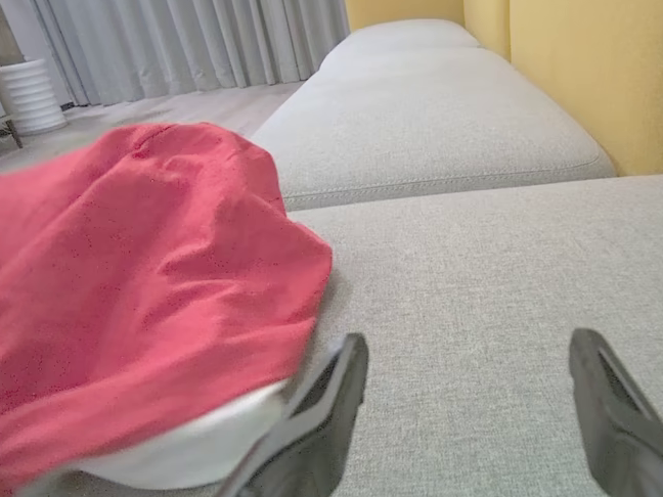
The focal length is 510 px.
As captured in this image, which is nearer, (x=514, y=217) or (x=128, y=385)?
(x=128, y=385)

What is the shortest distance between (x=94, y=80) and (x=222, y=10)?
98.9 cm

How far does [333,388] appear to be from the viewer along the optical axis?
0.303ft

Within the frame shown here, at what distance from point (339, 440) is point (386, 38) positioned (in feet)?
6.493

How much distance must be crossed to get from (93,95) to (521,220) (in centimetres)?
404.9

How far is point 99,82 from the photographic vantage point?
3.884m

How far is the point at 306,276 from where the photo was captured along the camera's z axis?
300mm

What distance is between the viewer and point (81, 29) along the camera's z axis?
376.6cm

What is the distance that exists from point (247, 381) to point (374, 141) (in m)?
0.538

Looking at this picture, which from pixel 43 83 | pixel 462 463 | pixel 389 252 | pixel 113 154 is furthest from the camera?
pixel 43 83

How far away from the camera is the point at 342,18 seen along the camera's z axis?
3484mm

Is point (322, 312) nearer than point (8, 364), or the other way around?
point (8, 364)

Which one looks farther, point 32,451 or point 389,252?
point 389,252

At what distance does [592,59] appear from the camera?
738mm

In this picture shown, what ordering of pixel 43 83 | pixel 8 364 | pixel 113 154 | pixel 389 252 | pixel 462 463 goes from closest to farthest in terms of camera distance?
pixel 462 463
pixel 8 364
pixel 113 154
pixel 389 252
pixel 43 83

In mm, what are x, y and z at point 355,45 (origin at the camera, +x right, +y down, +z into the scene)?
(94, -708, 1887)

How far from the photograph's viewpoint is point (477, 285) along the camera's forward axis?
12.27 inches

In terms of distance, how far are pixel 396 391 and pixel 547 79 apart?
97.7 cm

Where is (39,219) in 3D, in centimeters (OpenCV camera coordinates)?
(-13.7, -1.2, 28.6)

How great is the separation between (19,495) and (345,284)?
190 millimetres

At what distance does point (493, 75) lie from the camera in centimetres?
103.7

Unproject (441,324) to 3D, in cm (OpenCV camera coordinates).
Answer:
(6.2, 4.3, 28.4)

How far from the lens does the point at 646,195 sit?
399 mm
